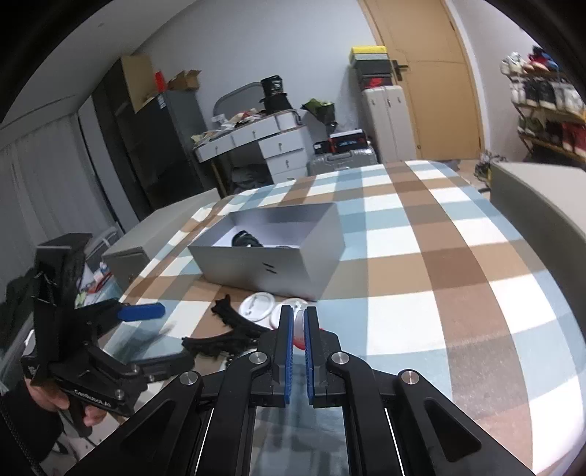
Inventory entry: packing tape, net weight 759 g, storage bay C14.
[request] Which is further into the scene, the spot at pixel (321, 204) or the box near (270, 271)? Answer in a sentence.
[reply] From the camera's viewpoint, the farther of the spot at pixel (321, 204) and the box near (270, 271) is the spot at pixel (321, 204).
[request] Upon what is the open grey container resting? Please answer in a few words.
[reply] On the patterned tabletop
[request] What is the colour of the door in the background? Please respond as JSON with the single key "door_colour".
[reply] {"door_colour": "light brown"}
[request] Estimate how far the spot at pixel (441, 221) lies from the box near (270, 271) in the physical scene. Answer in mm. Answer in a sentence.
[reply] The box near (270, 271) and the spot at pixel (441, 221) are 240 millimeters apart.
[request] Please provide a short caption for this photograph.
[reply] Robot gripper over a cluttered table
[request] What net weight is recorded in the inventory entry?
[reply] 759 g
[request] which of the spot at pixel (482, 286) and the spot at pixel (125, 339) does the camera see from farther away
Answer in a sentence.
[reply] Checking the spot at pixel (482, 286) against the spot at pixel (125, 339), the farther from the camera turns out to be the spot at pixel (125, 339).
